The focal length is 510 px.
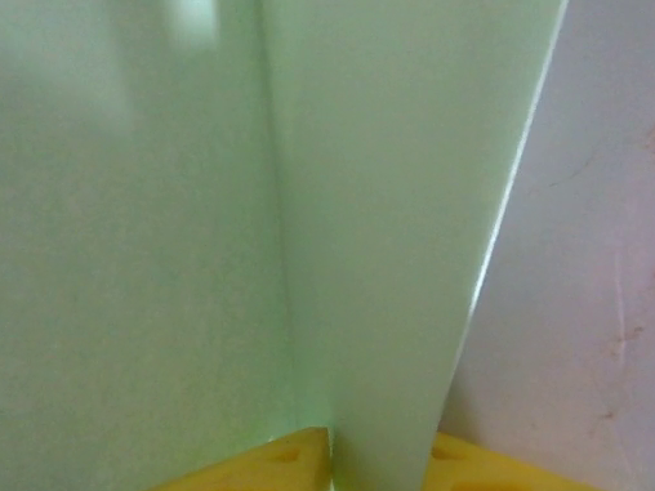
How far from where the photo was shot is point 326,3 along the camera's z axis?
0.07m

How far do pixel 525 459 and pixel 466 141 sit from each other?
50 millimetres

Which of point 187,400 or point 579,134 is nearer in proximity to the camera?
point 579,134

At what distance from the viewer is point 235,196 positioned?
88 mm

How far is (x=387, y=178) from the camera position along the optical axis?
7.1 centimetres

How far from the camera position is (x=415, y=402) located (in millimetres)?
72

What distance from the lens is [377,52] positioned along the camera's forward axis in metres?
0.07

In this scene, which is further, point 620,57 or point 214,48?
point 214,48

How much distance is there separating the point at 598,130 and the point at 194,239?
0.201 feet

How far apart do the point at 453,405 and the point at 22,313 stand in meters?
0.07

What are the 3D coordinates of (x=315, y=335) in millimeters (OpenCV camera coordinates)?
(-2, 16, 90)

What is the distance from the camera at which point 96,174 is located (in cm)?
7.4

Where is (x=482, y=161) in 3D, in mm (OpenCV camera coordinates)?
(19, -10, 60)

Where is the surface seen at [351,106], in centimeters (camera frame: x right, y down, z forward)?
(0.4, -2.0, 7.4)

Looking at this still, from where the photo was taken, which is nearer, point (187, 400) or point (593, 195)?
point (593, 195)

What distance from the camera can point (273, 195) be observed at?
0.09 m

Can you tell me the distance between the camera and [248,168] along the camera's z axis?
8.9cm

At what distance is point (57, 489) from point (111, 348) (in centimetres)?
2.1

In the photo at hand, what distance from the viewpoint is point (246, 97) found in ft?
0.28

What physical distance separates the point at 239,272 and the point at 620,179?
0.200 ft

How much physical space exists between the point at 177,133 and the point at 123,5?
1.8 centimetres
